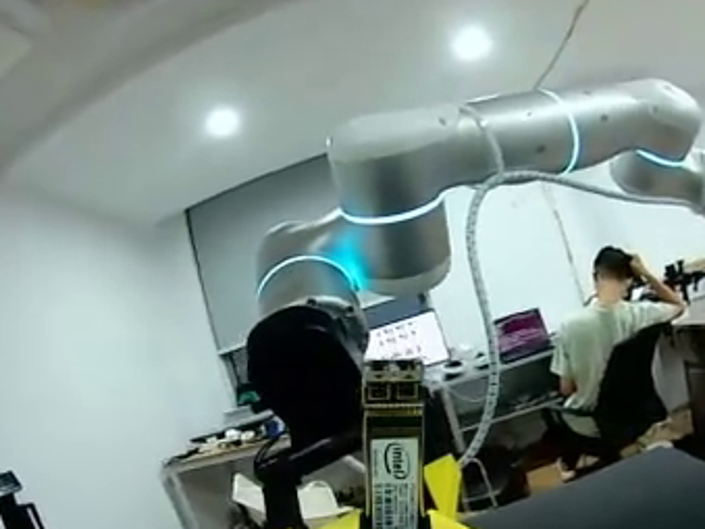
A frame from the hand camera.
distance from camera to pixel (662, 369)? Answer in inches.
88.6
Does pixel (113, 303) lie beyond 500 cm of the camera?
nope
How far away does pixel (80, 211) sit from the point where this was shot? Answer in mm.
2576
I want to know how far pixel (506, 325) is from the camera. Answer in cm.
266.5
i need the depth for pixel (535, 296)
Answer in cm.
286.7
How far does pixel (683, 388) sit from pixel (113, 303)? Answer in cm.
387.1
